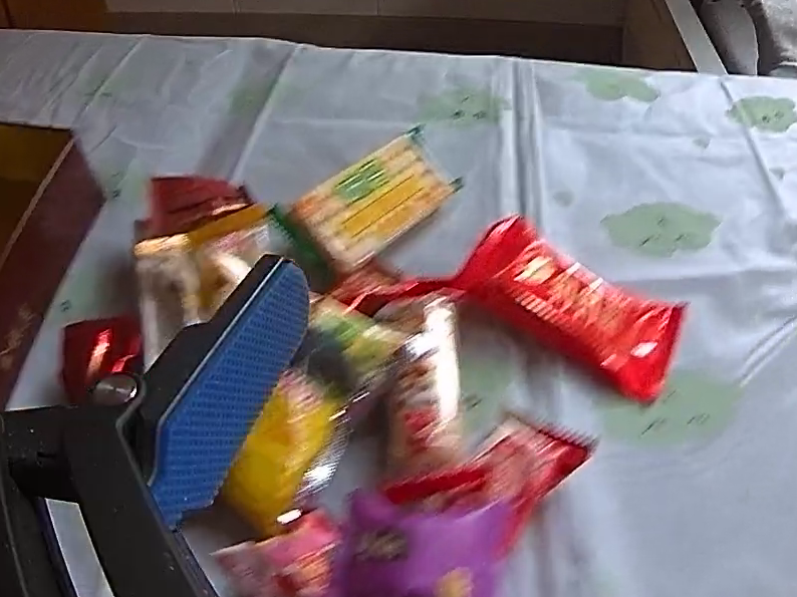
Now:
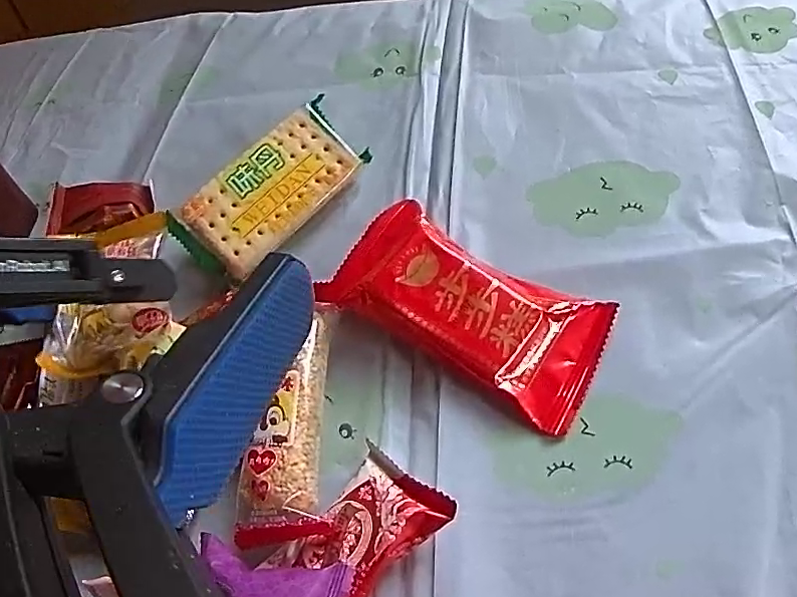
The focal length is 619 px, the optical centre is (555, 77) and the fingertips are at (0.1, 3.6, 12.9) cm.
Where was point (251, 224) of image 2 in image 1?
[360, 226]
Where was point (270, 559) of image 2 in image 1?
[429, 506]
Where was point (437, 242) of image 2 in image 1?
[548, 250]
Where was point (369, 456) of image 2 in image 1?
[506, 417]
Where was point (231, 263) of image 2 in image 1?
[337, 258]
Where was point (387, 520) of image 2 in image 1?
[534, 463]
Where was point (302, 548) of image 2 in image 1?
[461, 493]
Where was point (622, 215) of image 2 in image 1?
[678, 242]
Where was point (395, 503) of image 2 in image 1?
[539, 449]
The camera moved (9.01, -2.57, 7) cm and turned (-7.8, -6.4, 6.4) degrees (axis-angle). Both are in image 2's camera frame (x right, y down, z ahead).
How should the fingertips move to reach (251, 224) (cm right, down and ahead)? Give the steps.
Match in image 1: (360, 226)
Lens distortion: too large to triangulate
Depth by eye ≈ 26.5 cm
Right of the camera ≈ -14.5 cm
Down from the camera ≈ 7.0 cm
Offset = (right, down, depth) - fingertips = (-14.5, 7.0, 26.5) - (0.1, 3.6, 12.9) = (-14.6, 3.4, 13.6) cm
Between the fingers? no
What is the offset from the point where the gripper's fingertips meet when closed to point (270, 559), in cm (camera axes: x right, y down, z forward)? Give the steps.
Match in image 1: (429, 506)
Lens distortion: too large to triangulate
Depth by eye ≈ 14.8 cm
Right of the camera ≈ -9.9 cm
Down from the camera ≈ 16.7 cm
Offset = (right, down, depth) - fingertips = (-9.9, 16.7, 14.8) - (0.1, 3.6, 12.9) = (-10.0, 13.1, 1.9) cm
Between the fingers? no
